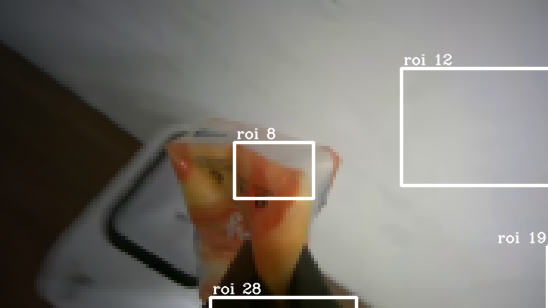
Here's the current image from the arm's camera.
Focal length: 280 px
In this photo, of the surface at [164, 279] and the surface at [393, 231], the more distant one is the surface at [393, 231].
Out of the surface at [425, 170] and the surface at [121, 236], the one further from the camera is the surface at [425, 170].
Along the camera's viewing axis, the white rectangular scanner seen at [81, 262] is 14.6 centimeters out.
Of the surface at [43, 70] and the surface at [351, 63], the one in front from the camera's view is the surface at [351, 63].
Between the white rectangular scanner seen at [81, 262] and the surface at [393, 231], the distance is 23.1 centimeters.
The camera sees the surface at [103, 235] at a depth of 15.1 centimeters.
